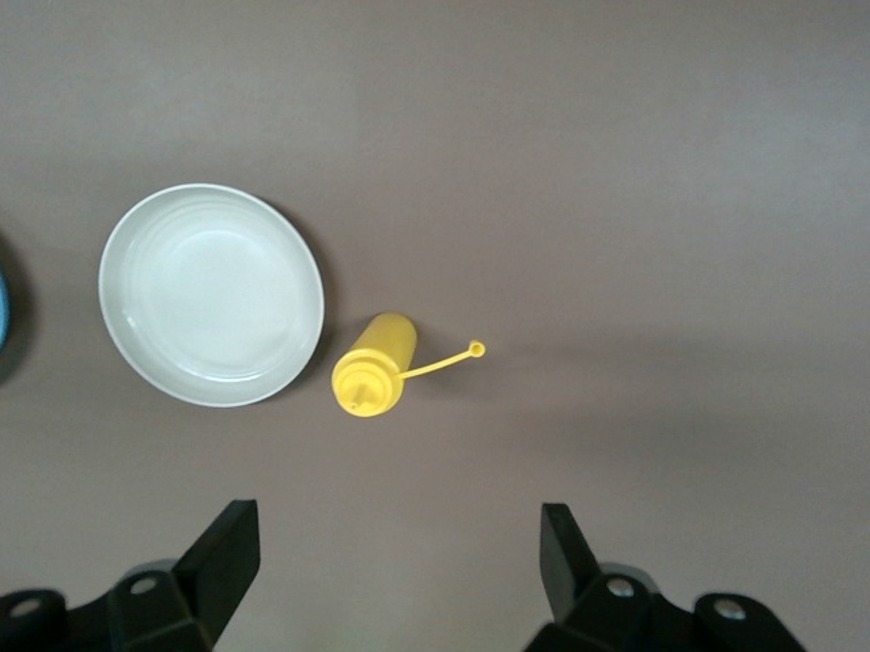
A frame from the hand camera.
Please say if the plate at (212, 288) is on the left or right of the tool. left
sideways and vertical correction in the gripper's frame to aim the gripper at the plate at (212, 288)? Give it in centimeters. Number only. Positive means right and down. [-19.2, -5.9]
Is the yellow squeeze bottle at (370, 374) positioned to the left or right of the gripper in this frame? left
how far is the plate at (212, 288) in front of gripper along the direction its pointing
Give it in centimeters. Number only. 32.4
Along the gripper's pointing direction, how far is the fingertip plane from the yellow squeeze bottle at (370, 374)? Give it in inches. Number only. 6.8
